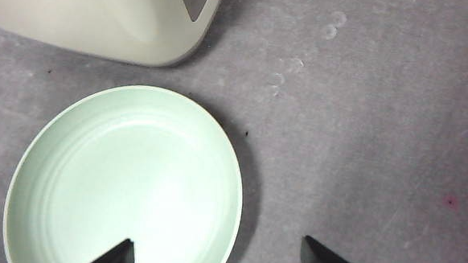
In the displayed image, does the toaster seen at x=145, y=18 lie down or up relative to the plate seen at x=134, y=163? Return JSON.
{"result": "up"}

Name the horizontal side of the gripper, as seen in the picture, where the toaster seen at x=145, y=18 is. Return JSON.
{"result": "left"}

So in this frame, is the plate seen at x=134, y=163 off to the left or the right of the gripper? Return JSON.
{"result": "left"}

